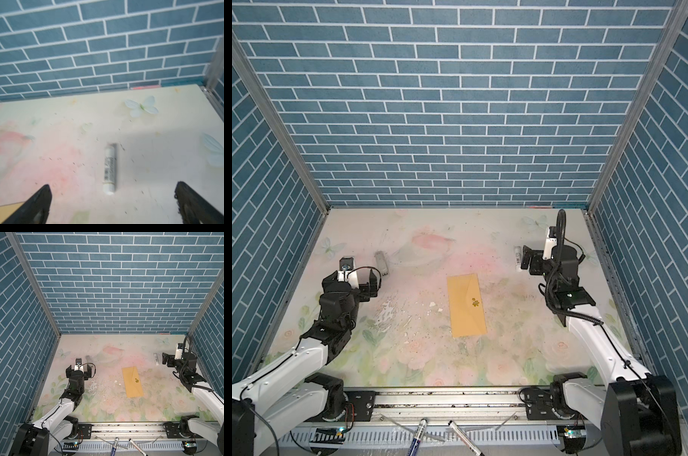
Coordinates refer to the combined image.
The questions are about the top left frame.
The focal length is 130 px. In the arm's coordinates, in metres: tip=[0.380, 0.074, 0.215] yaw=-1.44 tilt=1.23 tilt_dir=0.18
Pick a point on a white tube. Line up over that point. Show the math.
White tube: pixel (110, 168)
Going straight down, the gripper lands at: (125, 223)
Offset right in the image ≈ -0.025 m
Offset up in the image ≈ 0.088 m
Image right, in the arm's axes = (cos(yaw), sin(yaw)) = (cos(-1.44), sin(-1.44)) = (0.130, -0.991)
Image up, in the arm's axes = (-sin(yaw), cos(yaw)) = (0.991, 0.130)
Move = offset right × image right + offset up × image up = -0.025 × (0.130, -0.991) + 0.088 × (0.991, 0.130) = (0.084, 0.036) m
Goal = tip + move = (0.380, 0.074) + (0.084, 0.036) = (0.464, 0.110) m
Length of the move = √(0.084² + 0.036²) = 0.091 m
Lined up already (within 0.02 m)? 0.091 ≥ 0.02, so no
